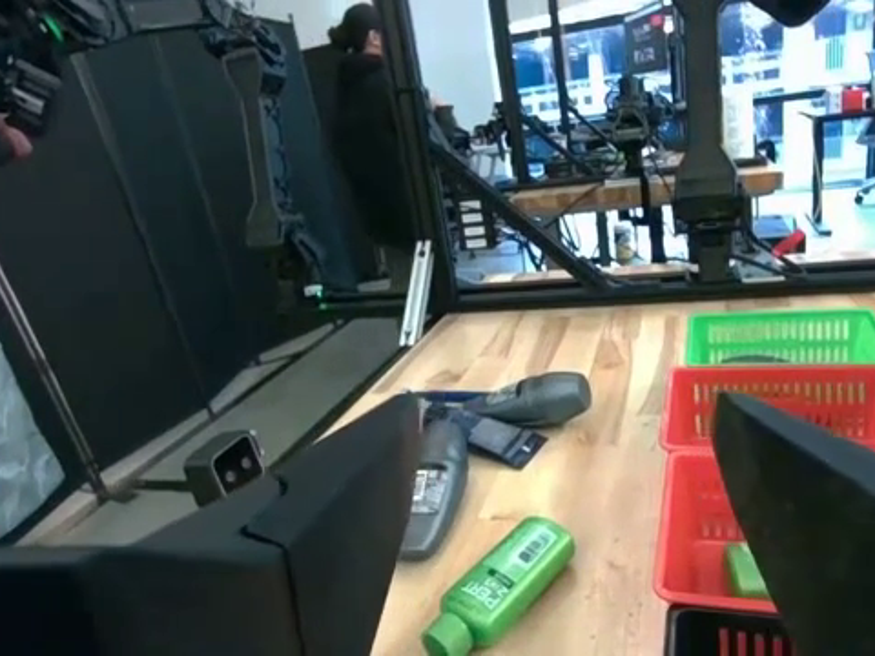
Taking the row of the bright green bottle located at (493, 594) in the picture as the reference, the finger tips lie above it.
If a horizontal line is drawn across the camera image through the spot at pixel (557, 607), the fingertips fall above it.
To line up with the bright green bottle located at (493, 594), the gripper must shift left.
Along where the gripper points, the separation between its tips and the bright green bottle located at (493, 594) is 144 millimeters.
